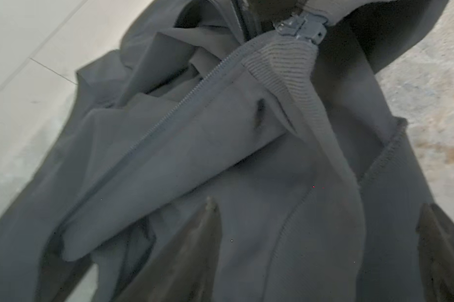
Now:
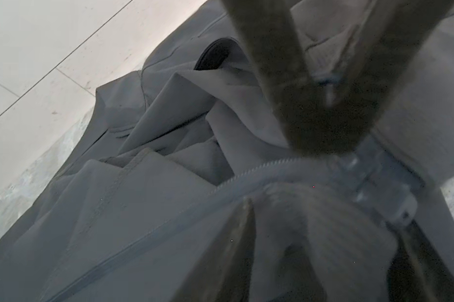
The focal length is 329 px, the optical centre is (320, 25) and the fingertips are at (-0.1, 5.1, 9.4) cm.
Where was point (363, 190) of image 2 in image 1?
[298, 33]
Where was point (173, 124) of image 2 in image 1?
[159, 80]
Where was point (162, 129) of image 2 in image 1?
[150, 86]
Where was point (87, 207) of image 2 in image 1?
[96, 144]
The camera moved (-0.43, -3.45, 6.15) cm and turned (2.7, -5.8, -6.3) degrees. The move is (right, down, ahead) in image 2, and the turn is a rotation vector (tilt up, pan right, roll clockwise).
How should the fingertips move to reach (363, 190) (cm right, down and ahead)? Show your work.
In image 1: (298, 33)
Lens distortion: small
With the camera's turn undone = (298, 33) rotated by (-2.7, 5.8, 6.3) degrees = (330, 48)
Shift in y = 48 - 190 = -142 px
Pixels from centre = 48 - 25 = 23 px
Depth = (focal length * move down - pixels from centre * move ahead) / shift = (329 * (-3.45) - 23 * 6.15) / (-142) = (-1135.05 - 141.45) / (-142) = -1276.5 / (-142) = 9.0 cm
Right of the camera ≈ 1.2 cm
Down from the camera ≈ 4.2 cm
Offset = (right, down, depth) - fingertips = (1.2, 4.2, 9.0) - (-0.1, 5.1, 9.4) = (1.3, -0.9, -0.4) cm
If I closed now, would that point be between the fingertips? yes
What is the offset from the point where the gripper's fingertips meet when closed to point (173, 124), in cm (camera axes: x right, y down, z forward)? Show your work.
In image 1: (159, 80)
Lens distortion: small
With the camera's turn undone = (159, 80) rotated by (-2.7, 5.8, 6.3) degrees = (192, 78)
Shift in y = 78 - 124 = -46 px
Pixels from centre = 78 - 25 = 53 px
Depth = (focal length * move down - pixels from centre * move ahead) / shift = (329 * (-3.45) - 53 * 6.15) / (-46) = (-1135.05 - 325.95) / (-46) = -1461 / (-46) = 31.8 cm
Right of the camera ≈ -14.1 cm
Down from the camera ≈ 8.8 cm
Offset = (right, down, depth) - fingertips = (-14.1, 8.8, 31.8) - (-0.1, 5.1, 9.4) = (-14.0, 3.7, 22.4) cm
If I closed now, would that point be between the fingertips? no
